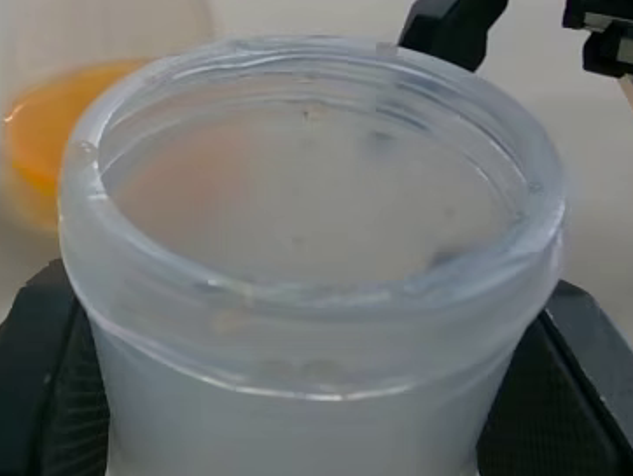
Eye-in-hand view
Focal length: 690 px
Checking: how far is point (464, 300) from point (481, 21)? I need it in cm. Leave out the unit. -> 14.2
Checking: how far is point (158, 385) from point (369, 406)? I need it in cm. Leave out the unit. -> 2.0
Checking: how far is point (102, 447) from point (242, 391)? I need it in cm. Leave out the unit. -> 2.2
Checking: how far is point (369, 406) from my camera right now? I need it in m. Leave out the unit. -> 0.065
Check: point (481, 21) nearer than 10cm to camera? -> no
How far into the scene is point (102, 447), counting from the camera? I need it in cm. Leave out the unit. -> 7.3
